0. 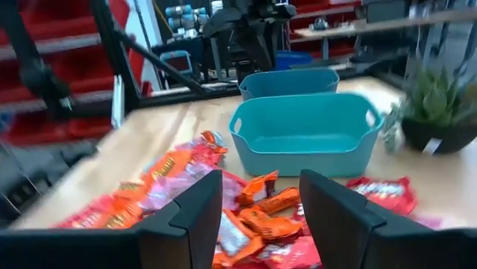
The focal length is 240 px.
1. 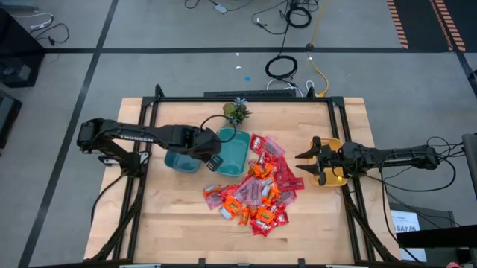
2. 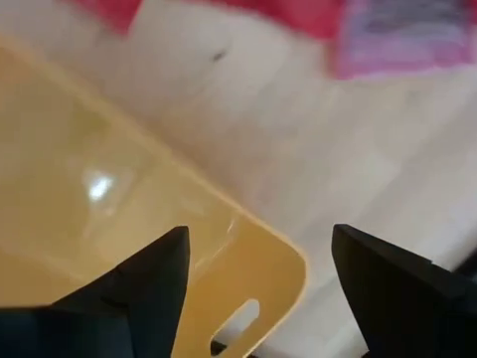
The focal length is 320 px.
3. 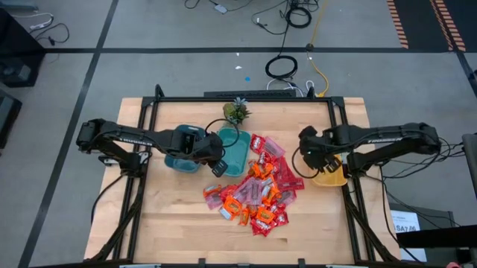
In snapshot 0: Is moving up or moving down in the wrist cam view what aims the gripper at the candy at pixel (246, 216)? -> Down.
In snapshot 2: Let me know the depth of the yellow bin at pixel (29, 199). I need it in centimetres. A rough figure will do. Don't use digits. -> Twenty centimetres.
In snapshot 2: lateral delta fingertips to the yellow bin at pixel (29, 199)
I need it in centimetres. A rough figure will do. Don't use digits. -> Thirteen centimetres to the left.
